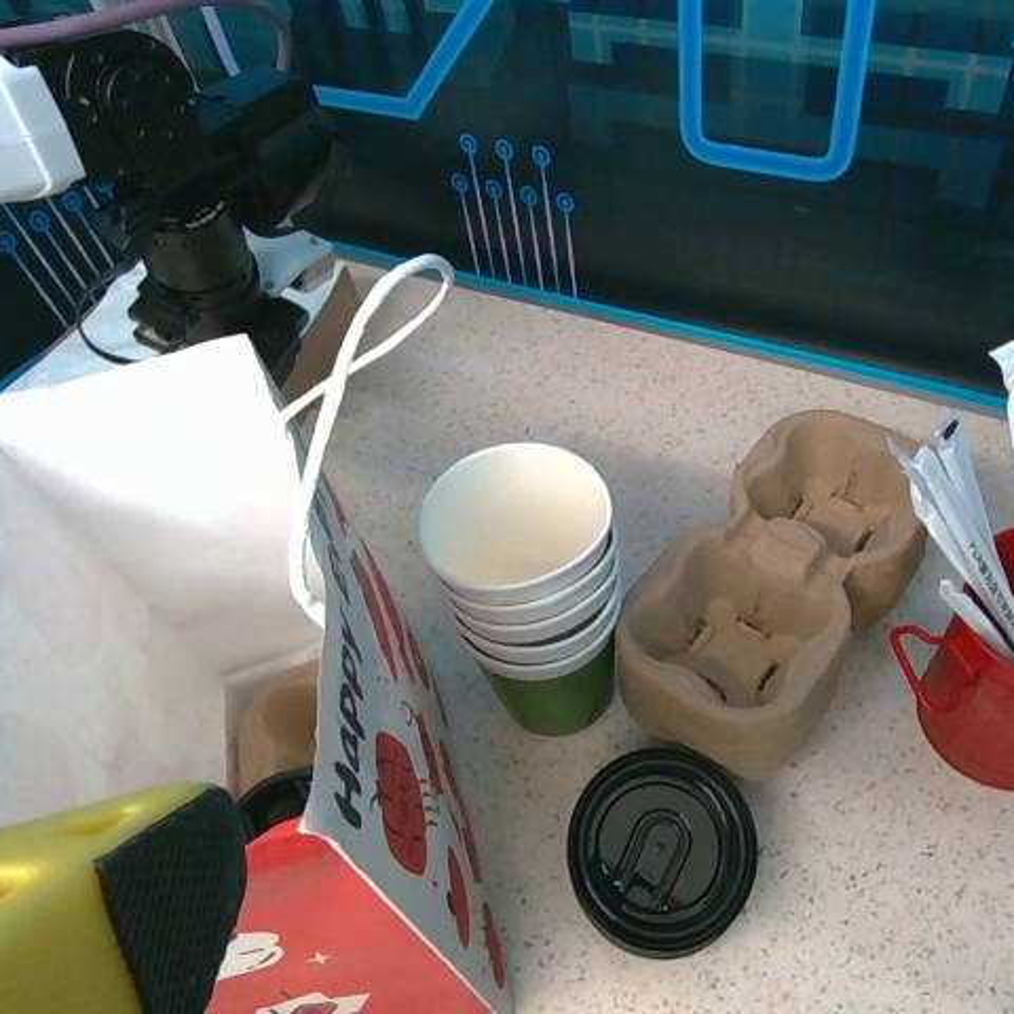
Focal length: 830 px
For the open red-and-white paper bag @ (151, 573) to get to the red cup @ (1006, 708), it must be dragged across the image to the right.
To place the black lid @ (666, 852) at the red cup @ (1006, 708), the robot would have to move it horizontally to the right in the image.
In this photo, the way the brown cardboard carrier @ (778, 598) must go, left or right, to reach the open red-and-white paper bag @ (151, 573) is left.
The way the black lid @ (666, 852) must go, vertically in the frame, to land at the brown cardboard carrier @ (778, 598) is up.
